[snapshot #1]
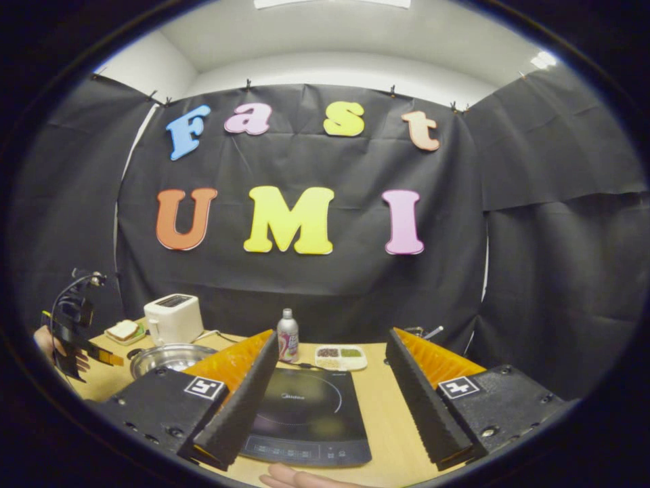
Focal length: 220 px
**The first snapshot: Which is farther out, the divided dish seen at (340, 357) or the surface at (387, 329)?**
surface at (387, 329)

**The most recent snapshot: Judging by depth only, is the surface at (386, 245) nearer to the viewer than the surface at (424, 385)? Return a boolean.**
False

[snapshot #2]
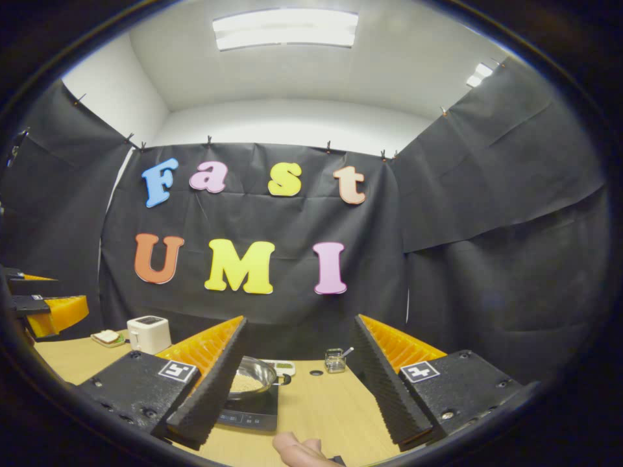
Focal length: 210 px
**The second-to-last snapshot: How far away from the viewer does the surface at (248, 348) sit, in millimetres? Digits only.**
116

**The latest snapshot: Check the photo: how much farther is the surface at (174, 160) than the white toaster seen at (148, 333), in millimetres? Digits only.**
573

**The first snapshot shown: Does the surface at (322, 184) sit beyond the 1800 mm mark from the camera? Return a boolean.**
False

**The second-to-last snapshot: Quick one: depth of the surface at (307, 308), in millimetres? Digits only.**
860

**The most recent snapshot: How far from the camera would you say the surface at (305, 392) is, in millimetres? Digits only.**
496

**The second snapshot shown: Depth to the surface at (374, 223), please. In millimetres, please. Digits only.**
1189

